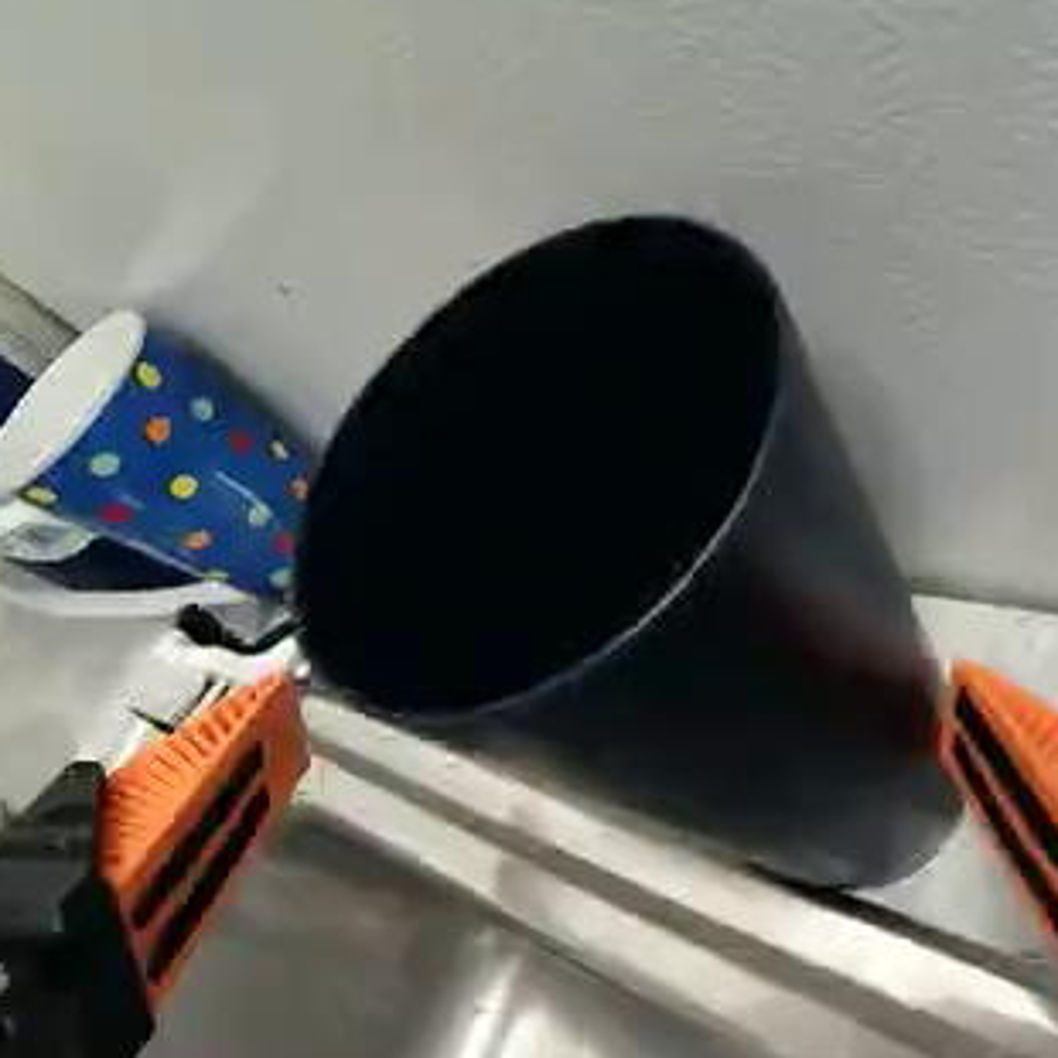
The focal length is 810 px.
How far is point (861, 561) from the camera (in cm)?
12.8
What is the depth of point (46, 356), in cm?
41.0
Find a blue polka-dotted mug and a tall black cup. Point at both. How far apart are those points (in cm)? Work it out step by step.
Blue polka-dotted mug: at (141, 448), depth: about 31.4 cm
Tall black cup: at (595, 561), depth: about 18.6 cm
Offset across the image: about 18.3 cm
Depth offset = 31.4 - 18.6 = 12.8 cm
Straight-line distance = sqrt(offset across the image^2 + depth offset^2) = sqrt(18.3^2 + 12.8^2) = 22.3 cm
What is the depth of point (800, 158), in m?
0.14
